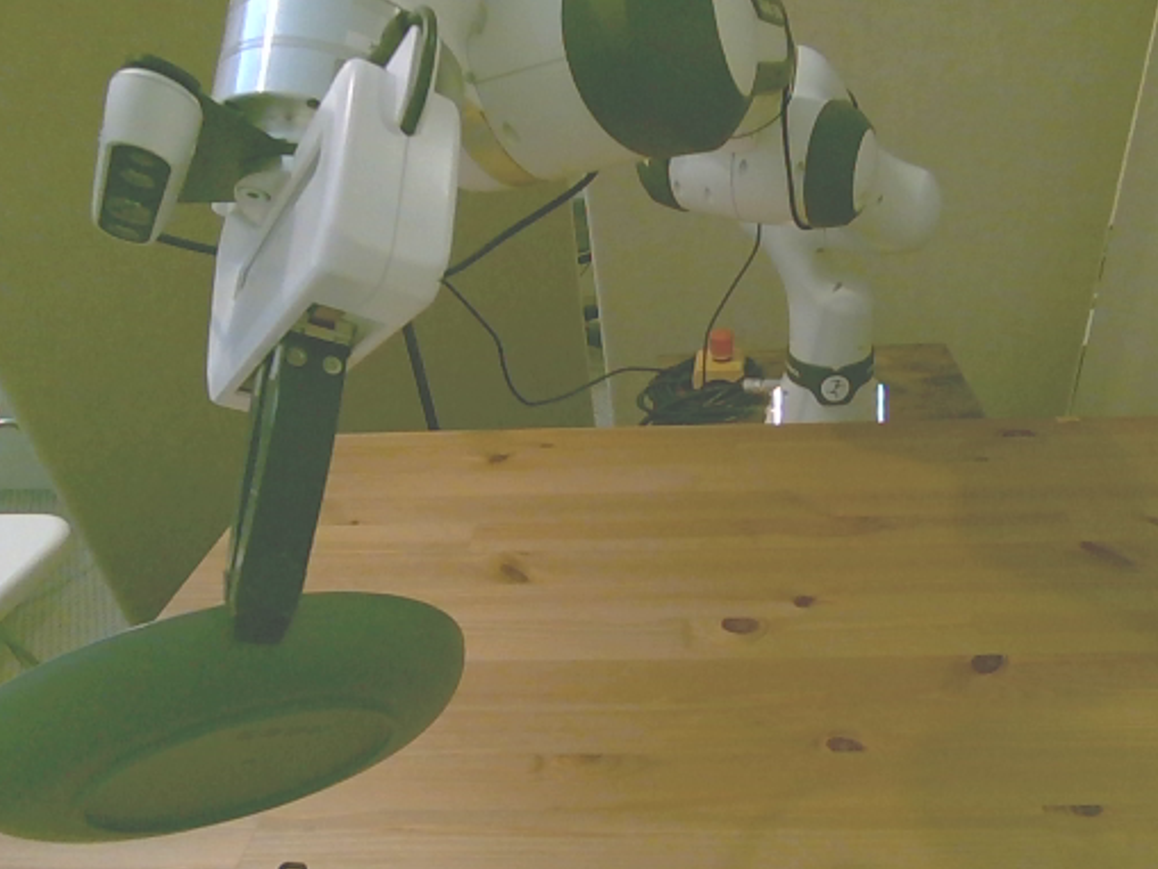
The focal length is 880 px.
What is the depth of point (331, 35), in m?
0.297
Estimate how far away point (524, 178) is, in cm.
42.9
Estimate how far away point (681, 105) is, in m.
0.365
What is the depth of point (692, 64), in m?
0.356
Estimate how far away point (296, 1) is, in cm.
29.8
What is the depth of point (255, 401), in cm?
31.9
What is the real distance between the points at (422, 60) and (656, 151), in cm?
15.3
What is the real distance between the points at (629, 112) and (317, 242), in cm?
17.3
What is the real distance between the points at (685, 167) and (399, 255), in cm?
56.7
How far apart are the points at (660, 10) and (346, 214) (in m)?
0.178
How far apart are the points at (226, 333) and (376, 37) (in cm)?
13.9
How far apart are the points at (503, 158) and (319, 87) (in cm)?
12.3
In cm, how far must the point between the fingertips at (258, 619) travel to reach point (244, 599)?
1.3
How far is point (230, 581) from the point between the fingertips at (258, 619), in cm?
1.6
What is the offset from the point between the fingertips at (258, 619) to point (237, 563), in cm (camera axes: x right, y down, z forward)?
-0.2, -2.1, -1.0
